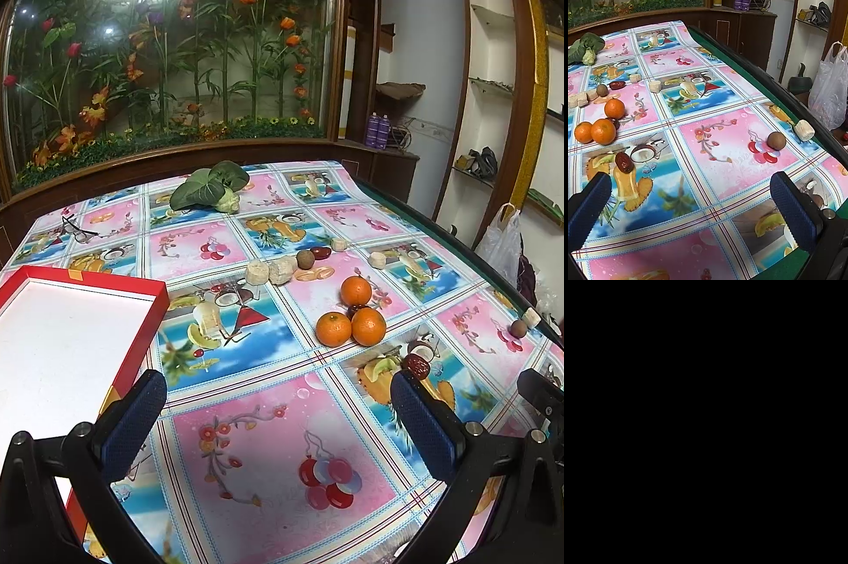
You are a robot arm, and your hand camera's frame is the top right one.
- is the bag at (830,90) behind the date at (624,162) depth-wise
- yes
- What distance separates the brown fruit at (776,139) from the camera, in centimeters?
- It's about 22.1 centimeters away.
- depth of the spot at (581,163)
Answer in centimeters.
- It's 19.5 centimeters away.
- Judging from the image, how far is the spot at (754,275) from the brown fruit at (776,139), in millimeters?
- About 156 millimeters, straight-line.
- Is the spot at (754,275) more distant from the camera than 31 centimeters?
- no
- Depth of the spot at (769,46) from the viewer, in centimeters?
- About 144.3 centimeters from the camera.
